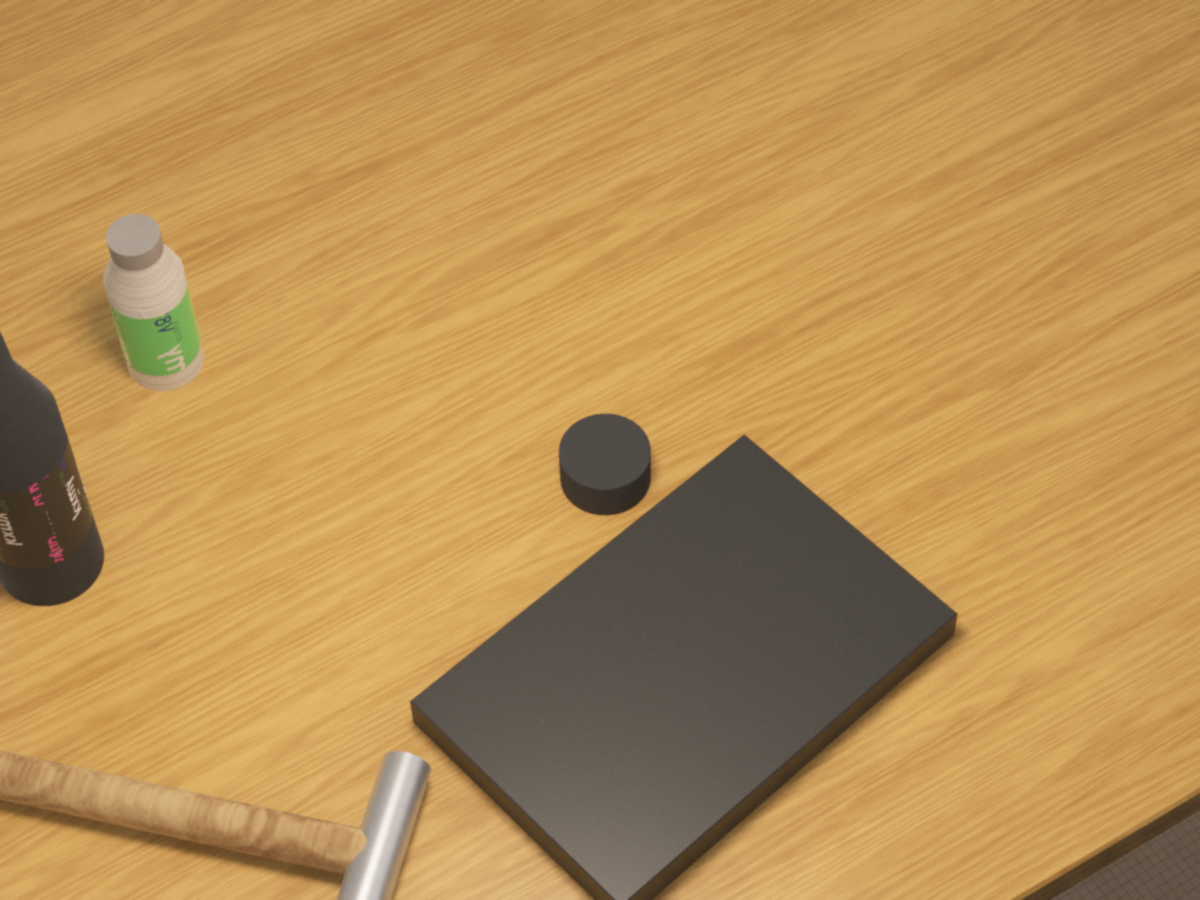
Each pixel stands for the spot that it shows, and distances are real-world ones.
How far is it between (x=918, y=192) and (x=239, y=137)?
42.5cm

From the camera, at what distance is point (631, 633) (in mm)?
1422

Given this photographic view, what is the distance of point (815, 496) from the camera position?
4.820 ft

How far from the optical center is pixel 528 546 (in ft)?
4.867

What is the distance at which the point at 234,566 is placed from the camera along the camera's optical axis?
58.26 inches

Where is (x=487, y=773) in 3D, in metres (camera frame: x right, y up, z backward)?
(-0.059, -0.168, -1.376)

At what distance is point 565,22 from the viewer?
1710 millimetres

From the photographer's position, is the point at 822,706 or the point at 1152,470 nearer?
the point at 822,706

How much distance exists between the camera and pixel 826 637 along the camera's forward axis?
141.8 centimetres

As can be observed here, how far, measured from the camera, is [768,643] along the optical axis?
1.416 m

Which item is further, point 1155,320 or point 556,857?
point 1155,320

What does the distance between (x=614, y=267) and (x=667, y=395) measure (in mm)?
100

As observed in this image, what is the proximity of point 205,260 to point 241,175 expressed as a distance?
0.069 m

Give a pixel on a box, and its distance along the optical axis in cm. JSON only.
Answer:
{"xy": [682, 674], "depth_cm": 140.7}

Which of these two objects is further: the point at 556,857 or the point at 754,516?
the point at 754,516

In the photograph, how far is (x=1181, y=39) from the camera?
5.548 ft

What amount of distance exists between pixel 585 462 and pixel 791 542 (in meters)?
0.125

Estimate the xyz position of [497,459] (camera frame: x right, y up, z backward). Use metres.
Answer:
(-0.059, -0.005, -1.517)
